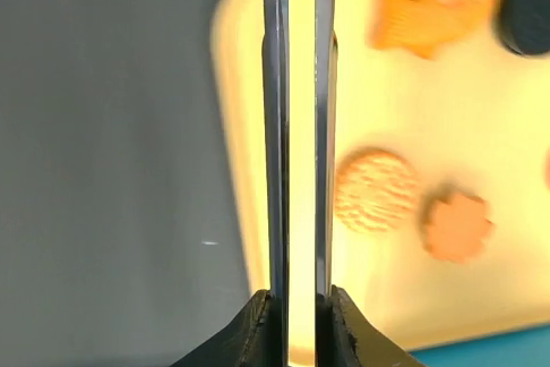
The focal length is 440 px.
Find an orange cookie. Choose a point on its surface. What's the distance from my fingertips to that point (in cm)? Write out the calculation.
Where the fingertips would meet: at (300, 299), depth ≈ 14.9 cm
Orange cookie: at (376, 184), depth ≈ 24.7 cm
Forward = object depth - fingertip depth = 24.7 - 14.9 = 9.8 cm
Right of the fingertips ≈ 4.3 cm
Down from the fingertips ≈ -5.1 cm
Straight-line distance = sqrt(forward^2 + right^2 + down^2) = sqrt(9.8^2 + 4.3^2 + (-5.1)^2) = 11.9 cm
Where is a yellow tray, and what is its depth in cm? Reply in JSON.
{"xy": [477, 116], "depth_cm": 25.2}
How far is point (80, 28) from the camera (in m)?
0.20
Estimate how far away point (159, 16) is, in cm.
20.9
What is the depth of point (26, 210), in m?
0.23
